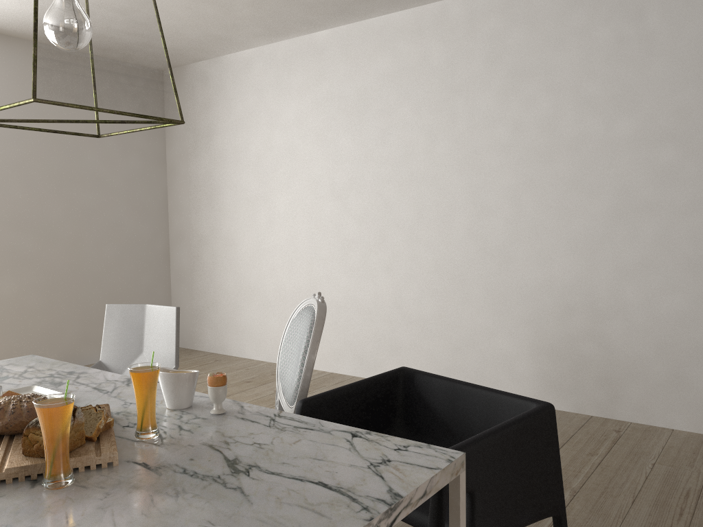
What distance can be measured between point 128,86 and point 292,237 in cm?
331

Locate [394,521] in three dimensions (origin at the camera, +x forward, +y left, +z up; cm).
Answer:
(104, -7, -44)

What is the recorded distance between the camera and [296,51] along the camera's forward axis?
4.31 meters

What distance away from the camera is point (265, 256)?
462 centimetres

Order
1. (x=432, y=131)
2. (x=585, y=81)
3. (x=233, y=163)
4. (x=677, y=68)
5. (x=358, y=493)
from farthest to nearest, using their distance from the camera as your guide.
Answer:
(x=233, y=163)
(x=432, y=131)
(x=585, y=81)
(x=677, y=68)
(x=358, y=493)

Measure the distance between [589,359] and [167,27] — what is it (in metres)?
3.35

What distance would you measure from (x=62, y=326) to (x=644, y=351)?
391cm

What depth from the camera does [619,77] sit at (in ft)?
10.1

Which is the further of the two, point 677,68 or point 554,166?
point 554,166

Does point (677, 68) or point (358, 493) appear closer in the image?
point (358, 493)

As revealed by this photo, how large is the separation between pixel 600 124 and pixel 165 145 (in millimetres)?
3560

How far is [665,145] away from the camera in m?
2.99

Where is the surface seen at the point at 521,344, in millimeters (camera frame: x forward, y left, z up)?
(3484, -972, -462)

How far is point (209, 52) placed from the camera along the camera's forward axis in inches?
183

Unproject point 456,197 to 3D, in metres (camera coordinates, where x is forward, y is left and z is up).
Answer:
(3.66, -0.63, 0.39)

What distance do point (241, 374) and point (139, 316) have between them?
1897 millimetres

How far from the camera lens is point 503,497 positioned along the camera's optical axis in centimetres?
144

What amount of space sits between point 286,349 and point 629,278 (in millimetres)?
1967

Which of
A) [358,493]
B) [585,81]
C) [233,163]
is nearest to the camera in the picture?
[358,493]

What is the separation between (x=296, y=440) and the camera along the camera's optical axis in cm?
134

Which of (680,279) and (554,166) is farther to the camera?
(554,166)

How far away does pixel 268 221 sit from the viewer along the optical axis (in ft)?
15.0

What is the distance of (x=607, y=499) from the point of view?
2.30 m
